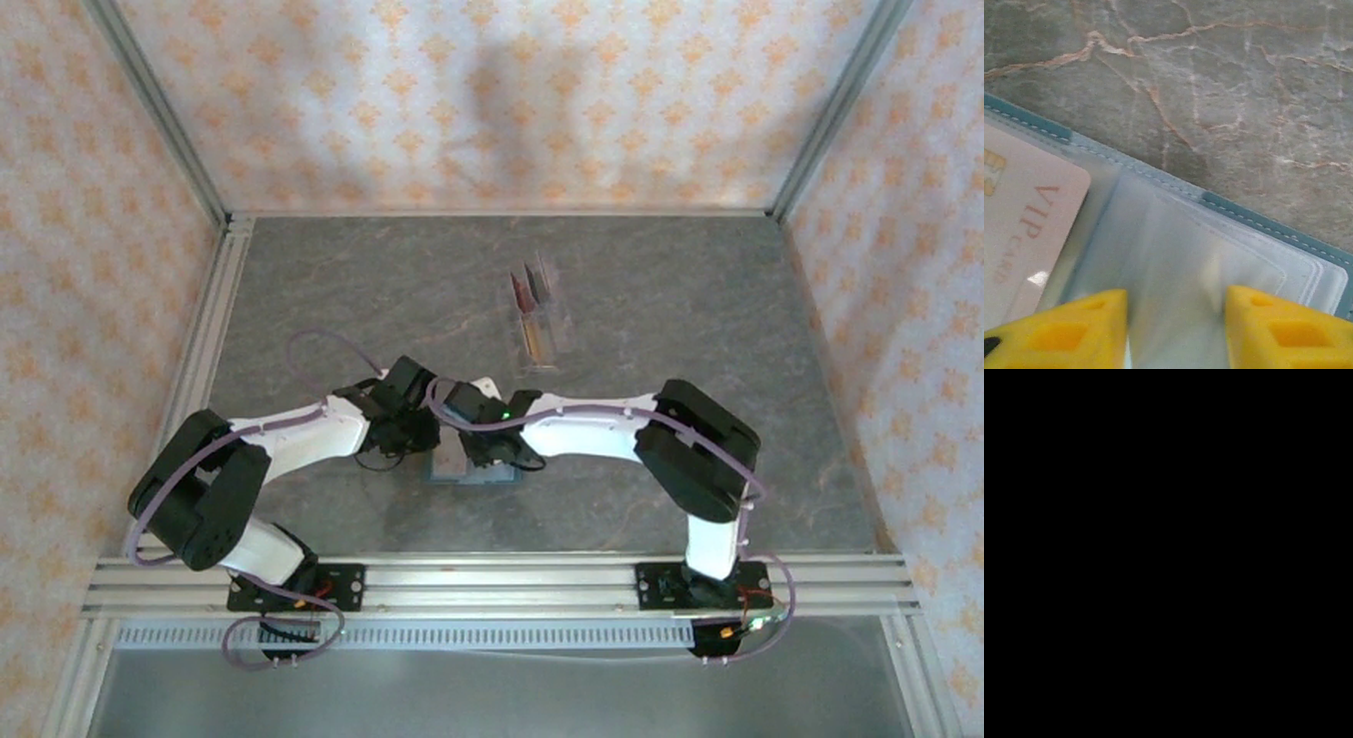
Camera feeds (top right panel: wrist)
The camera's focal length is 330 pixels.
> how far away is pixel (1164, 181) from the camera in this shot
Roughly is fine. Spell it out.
four inches
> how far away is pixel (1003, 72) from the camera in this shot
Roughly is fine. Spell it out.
four inches
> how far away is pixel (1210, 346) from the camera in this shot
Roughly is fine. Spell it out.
four inches
